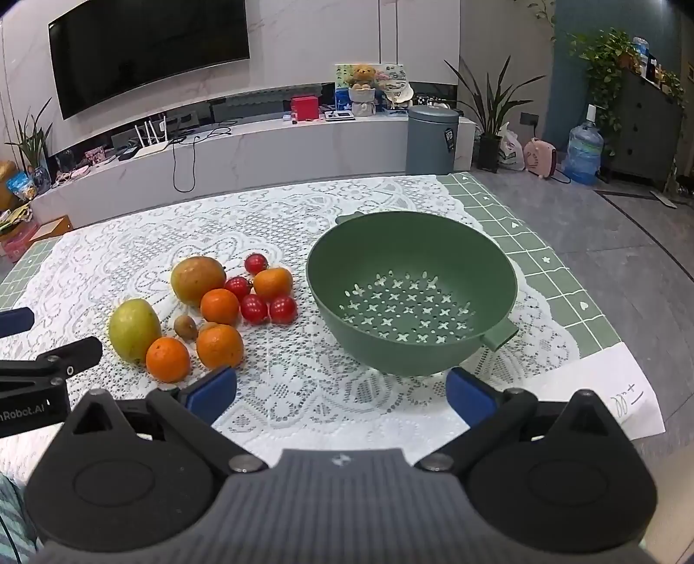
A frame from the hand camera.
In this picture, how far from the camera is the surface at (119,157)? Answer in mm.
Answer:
1445 millimetres
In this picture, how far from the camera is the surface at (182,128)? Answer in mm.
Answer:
1553 millimetres
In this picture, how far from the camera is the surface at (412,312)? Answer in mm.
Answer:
367 millimetres
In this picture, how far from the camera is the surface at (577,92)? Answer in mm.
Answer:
1590 millimetres
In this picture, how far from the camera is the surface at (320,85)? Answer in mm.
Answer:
1584 millimetres
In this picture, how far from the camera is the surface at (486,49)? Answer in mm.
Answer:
1442 millimetres
